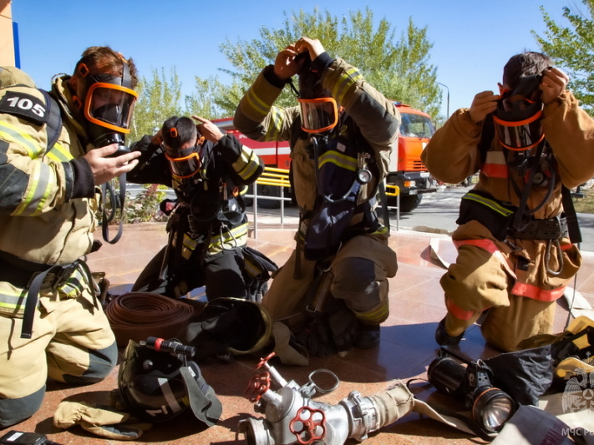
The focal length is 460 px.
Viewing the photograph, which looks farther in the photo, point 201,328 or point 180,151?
point 180,151

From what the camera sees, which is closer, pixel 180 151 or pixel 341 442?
pixel 341 442

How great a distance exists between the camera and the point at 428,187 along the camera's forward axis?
492 inches

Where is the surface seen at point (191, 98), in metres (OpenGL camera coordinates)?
(-7.94, 9.39, -34.57)

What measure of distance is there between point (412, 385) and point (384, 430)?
1.54 feet

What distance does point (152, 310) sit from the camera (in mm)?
3083

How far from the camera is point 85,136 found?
7.85 feet

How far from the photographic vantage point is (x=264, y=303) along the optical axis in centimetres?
309

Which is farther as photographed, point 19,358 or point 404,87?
point 404,87

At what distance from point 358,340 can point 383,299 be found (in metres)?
0.34

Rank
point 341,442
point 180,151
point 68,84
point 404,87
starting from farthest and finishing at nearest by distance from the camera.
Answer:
point 404,87, point 180,151, point 68,84, point 341,442

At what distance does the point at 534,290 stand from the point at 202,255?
2.26 m

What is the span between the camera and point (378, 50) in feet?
77.1

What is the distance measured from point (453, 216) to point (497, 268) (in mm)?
10498

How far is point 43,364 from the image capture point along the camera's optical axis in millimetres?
2215

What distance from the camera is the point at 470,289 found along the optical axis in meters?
2.55

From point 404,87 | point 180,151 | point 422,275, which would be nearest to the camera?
point 180,151

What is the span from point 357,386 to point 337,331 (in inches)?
16.7

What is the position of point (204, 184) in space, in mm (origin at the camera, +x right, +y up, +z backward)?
(-706, 286, -3488)

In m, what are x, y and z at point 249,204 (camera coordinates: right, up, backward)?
(-1.50, 0.55, -14.39)

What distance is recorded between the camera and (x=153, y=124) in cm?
3046

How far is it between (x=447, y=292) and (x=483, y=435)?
922 millimetres

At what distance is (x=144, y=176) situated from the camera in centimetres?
366
